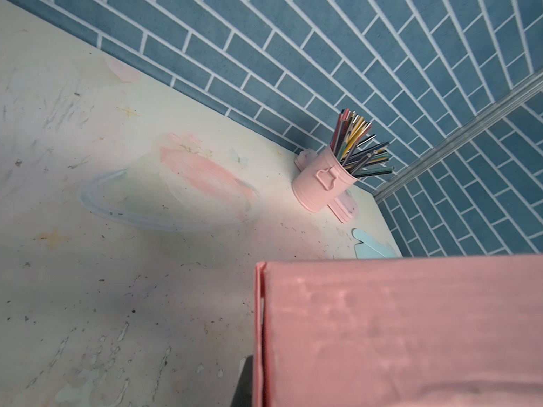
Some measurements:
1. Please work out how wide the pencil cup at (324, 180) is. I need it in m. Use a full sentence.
The width across the pencil cup at (324, 180) works out to 0.113 meters.
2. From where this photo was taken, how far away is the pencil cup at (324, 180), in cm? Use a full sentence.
The z-distance from the camera to the pencil cup at (324, 180) is 47.9 centimeters.
